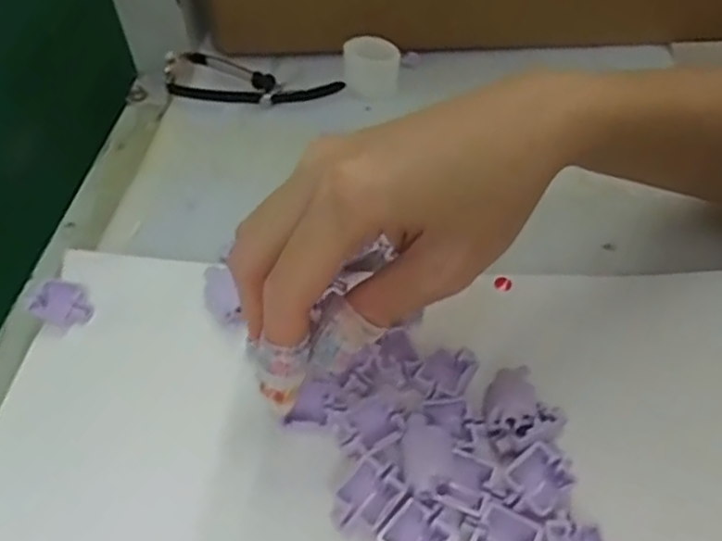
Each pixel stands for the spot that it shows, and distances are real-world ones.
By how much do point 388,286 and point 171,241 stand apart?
16.4cm

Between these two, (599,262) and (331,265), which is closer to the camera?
(331,265)

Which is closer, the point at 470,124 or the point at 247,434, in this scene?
the point at 470,124

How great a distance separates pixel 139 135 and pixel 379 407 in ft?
0.786

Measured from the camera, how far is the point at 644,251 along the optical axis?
0.322 meters

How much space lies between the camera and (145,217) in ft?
1.144

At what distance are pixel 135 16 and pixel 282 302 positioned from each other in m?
0.286

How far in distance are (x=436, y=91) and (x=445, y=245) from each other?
0.229 metres

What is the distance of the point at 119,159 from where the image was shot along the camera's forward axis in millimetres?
396

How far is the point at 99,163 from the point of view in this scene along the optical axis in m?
0.395

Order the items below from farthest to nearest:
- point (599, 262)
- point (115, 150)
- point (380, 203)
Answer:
point (115, 150) > point (599, 262) > point (380, 203)

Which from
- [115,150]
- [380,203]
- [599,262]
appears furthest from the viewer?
[115,150]

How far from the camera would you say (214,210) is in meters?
0.354

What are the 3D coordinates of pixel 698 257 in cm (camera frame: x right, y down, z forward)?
(15.4, -0.6, 31.2)

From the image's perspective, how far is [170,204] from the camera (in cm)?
35.3

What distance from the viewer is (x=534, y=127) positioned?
8.41 inches

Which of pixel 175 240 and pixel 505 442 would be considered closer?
pixel 505 442

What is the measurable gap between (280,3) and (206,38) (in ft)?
0.192

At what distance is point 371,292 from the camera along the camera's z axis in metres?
0.221

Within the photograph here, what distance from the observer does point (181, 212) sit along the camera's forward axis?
35.1 cm

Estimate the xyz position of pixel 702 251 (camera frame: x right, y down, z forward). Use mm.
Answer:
(156, -9, 313)

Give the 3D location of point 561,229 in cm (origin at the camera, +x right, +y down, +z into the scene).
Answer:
(9.7, -2.0, 33.3)

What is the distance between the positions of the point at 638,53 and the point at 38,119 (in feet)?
1.241
